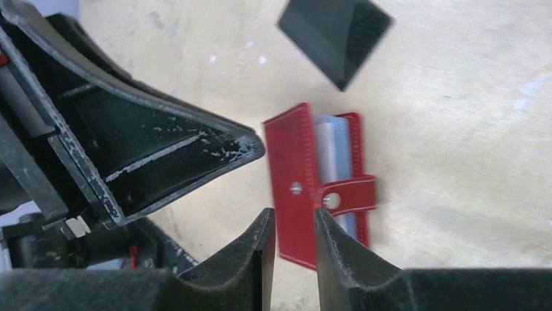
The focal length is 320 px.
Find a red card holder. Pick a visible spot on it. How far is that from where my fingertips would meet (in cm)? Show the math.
Where the fingertips would meet: pixel (294, 214), depth ~ 15.0 cm
Red card holder: pixel (299, 192), depth ~ 20.1 cm
Ahead = object depth - fingertip depth = 20.1 - 15.0 = 5.1 cm
Right of the fingertips ~ 0.3 cm
Down from the fingertips ~ -0.8 cm
Distance = sqrt(ahead**2 + right**2 + down**2) = sqrt(5.1**2 + 0.3**2 + (-0.8)**2) = 5.2 cm
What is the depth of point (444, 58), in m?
0.170
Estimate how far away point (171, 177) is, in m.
0.166
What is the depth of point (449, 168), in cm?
17.5
